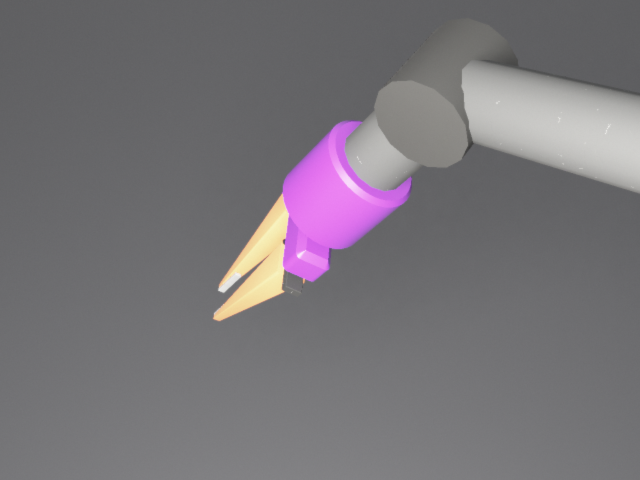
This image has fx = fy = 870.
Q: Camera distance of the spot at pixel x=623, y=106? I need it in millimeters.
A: 394 millimeters
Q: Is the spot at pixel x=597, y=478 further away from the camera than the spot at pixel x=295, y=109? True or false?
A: false
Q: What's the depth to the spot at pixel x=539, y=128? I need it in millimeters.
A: 419 millimeters
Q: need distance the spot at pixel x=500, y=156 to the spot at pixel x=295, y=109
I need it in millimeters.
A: 290 millimeters
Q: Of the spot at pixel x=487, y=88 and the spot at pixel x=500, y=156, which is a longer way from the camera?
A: the spot at pixel x=500, y=156
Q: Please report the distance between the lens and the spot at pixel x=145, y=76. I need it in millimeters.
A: 1272 millimeters
